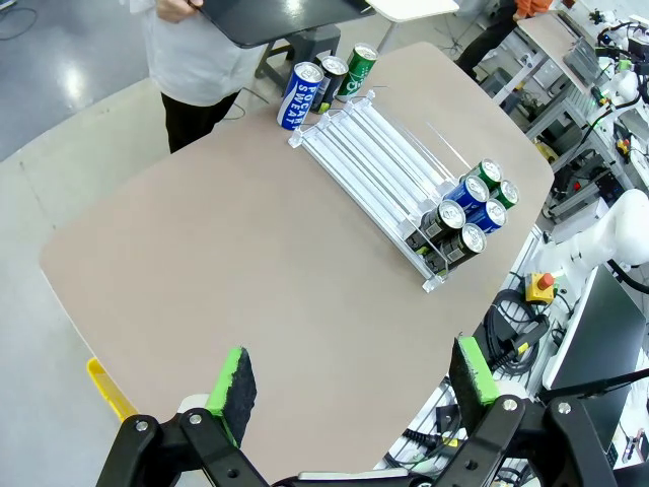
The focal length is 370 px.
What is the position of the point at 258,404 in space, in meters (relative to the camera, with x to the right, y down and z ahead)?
(-0.092, 0.220, 0.479)

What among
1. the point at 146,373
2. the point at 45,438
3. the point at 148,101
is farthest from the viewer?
the point at 148,101

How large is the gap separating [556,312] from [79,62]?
2.494 meters

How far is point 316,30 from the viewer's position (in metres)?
1.605

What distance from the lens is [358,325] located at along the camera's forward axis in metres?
0.575

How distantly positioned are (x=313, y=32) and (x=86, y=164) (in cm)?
124.0

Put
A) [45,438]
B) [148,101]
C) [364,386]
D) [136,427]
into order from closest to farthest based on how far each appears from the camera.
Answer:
[136,427] < [364,386] < [45,438] < [148,101]

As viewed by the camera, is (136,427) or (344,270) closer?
(136,427)

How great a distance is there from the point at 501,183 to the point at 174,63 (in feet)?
2.416

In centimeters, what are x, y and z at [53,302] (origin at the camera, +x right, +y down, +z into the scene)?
(-103.6, 21.2, 113.0)

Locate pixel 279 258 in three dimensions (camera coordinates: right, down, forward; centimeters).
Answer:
(-6.9, 1.7, 57.3)

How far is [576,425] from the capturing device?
7.8cm

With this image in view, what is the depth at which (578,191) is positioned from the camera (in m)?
2.051

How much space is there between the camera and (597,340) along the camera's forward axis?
0.890 metres

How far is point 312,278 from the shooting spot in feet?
1.902

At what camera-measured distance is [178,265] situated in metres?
0.515

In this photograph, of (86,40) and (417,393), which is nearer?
(417,393)

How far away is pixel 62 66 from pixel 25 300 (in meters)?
1.335

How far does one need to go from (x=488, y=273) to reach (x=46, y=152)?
71.43 inches

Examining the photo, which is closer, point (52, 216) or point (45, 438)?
point (45, 438)

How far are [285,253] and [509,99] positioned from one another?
2487 mm

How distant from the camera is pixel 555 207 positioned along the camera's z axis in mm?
2235

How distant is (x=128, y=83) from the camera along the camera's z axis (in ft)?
5.282
